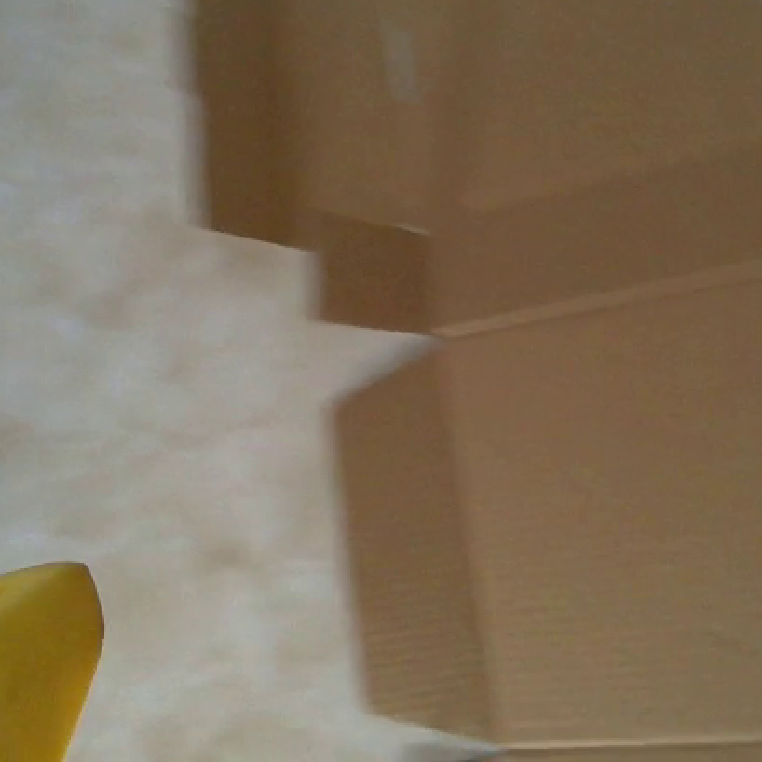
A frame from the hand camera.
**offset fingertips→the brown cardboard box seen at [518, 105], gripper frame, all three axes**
1.0 in right; 0.9 in up; 9.5 in forward

